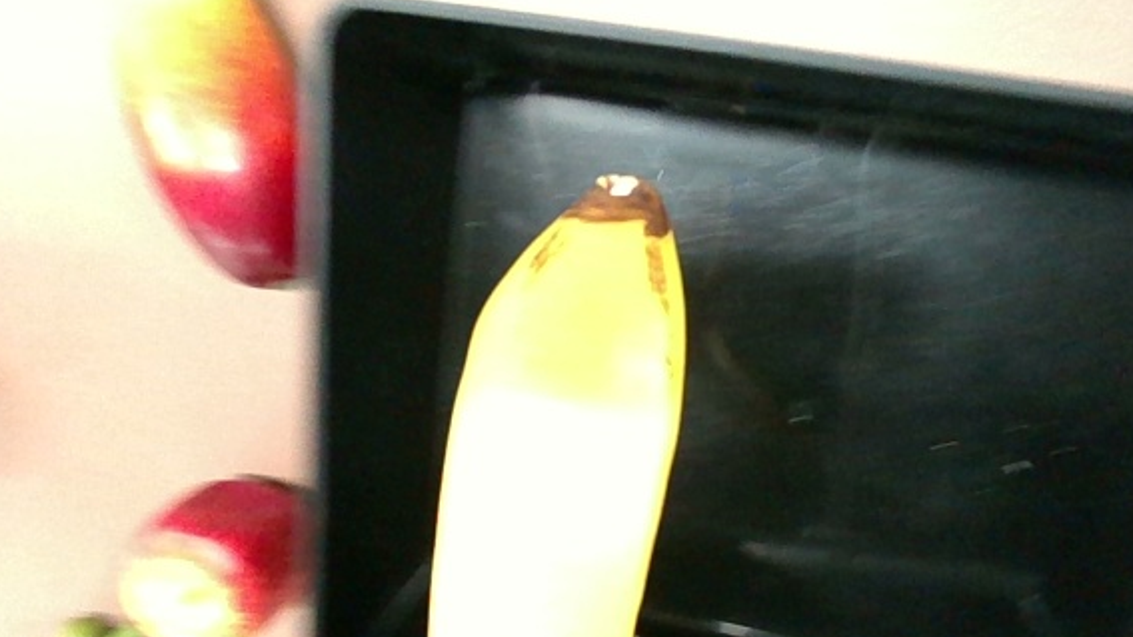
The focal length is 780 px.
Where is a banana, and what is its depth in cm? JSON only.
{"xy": [550, 522], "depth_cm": 10.7}
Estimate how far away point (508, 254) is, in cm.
31.1
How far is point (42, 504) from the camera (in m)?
0.404
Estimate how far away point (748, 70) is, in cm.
20.2
